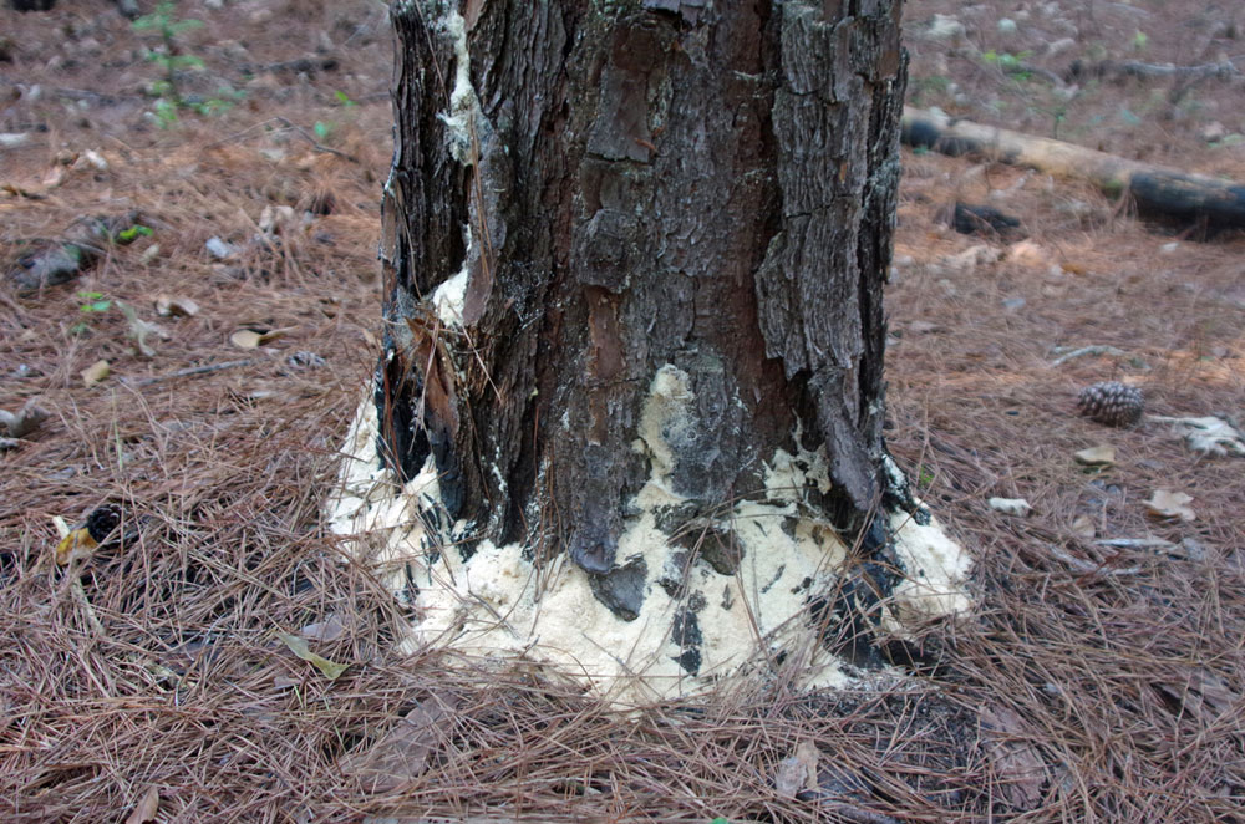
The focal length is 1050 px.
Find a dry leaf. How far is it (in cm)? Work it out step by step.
Position in the image: (402, 748)
Edge pixels: (362, 783), (457, 700)
Size in pixels = sqrt((457 - 362)^2 + (783 - 700)^2) = 126 px
Physical size ≈ 8.0 cm
Distance = focal length * physical size / size in pixels = 1050 * 8.0 / 126 = 66.7 cm
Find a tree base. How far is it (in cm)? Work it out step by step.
Position in the image: (657, 575)
Edge pixels: (334, 525), (966, 600)
Size in pixels = sqrt((966 - 334)^2 + (600 - 525)^2) = 636 px
Physical size ≈ 44.9 cm
Distance = focal length * physical size / size in pixels = 1050 * 44.9 / 636 = 74.1 cm
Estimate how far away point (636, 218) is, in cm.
66.9
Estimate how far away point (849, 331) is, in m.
0.72
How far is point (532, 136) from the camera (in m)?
0.66
